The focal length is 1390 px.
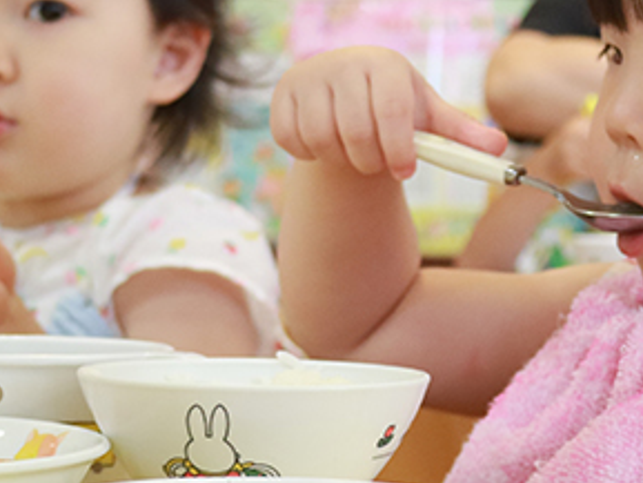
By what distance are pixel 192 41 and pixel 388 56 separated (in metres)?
0.78

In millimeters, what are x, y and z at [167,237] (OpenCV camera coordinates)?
(-152, -5, 1406)

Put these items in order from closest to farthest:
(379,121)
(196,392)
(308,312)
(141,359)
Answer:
(196,392)
(141,359)
(379,121)
(308,312)

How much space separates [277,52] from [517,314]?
7.64 feet

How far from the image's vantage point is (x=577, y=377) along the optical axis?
902mm

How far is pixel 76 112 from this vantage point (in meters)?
1.46

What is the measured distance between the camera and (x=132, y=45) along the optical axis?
4.99 feet

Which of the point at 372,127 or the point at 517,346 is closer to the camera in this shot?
the point at 372,127

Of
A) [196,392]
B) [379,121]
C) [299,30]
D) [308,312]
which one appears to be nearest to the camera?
[196,392]

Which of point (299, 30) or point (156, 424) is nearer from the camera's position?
point (156, 424)

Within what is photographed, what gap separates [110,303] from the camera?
4.71 feet

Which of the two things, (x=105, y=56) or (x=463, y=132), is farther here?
(x=105, y=56)

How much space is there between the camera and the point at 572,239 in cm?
183

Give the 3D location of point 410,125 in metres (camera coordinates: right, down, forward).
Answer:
(0.06, -0.07, 0.86)

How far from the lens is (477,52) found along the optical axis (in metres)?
3.38

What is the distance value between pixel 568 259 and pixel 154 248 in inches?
23.7

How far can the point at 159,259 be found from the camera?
1349 mm

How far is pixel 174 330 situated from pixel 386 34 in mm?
2268

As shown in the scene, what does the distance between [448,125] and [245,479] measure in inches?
16.4

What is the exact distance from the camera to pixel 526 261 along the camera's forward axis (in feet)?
6.64

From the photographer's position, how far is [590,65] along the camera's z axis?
2171 mm

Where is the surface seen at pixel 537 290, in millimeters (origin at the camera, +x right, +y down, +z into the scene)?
(167, 38, 1066)

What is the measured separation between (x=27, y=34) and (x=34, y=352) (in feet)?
2.39
